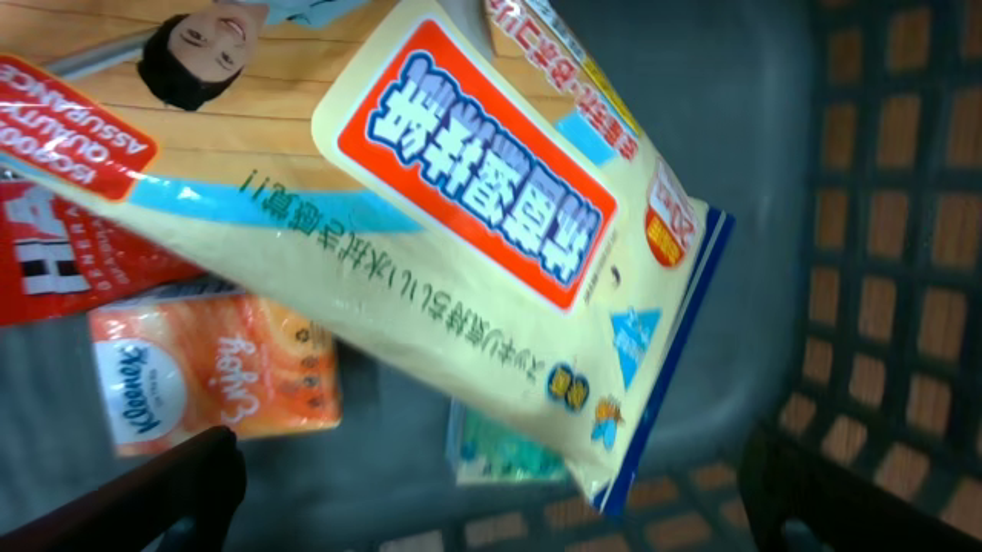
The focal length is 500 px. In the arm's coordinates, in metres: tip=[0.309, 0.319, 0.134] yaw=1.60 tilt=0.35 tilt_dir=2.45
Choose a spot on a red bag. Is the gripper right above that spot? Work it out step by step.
Red bag: at (77, 262)
Spot straight below the gripper: (424, 307)
Error right in the picture ≈ -0.109 m
Error up in the picture ≈ 0.025 m
Picture right, in the arm's axes = (cos(yaw), sin(yaw)) = (cos(1.60), sin(1.60)) = (-0.029, 1.000)
Picture up, in the arm's axes = (-sin(yaw), cos(yaw)) = (-1.000, -0.029)
Move = error right · picture right + error up · picture up = -0.109 · (-0.029, 1.000) + 0.025 · (-1.000, -0.029) = (-0.022, -0.110) m
Goal = tip + move = (0.309, 0.319) + (-0.022, -0.110) = (0.287, 0.209) m
Length of the move = √((-0.022)² + (-0.110)²) = 0.112 m
Lined up (within 0.02 m)? 0.112 ≥ 0.02, so no
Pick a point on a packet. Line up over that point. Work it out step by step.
Packet: at (212, 359)
Spot straight below the gripper: (424, 307)
Error right in the picture ≈ -0.075 m
Error up in the picture ≈ -0.010 m
Picture right, in the arm's axes = (cos(yaw), sin(yaw)) = (cos(1.60), sin(1.60)) = (-0.029, 1.000)
Picture up, in the arm's axes = (-sin(yaw), cos(yaw)) = (-1.000, -0.029)
Move = error right · picture right + error up · picture up = -0.075 · (-0.029, 1.000) + (-0.010) · (-1.000, -0.029) = (0.012, -0.075) m
Goal = tip + move = (0.309, 0.319) + (0.012, -0.075) = (0.321, 0.244) m
Length of the move = √(0.012² + (-0.075)²) = 0.076 m
Lined up already (within 0.02 m)? 0.076 ≥ 0.02, so no
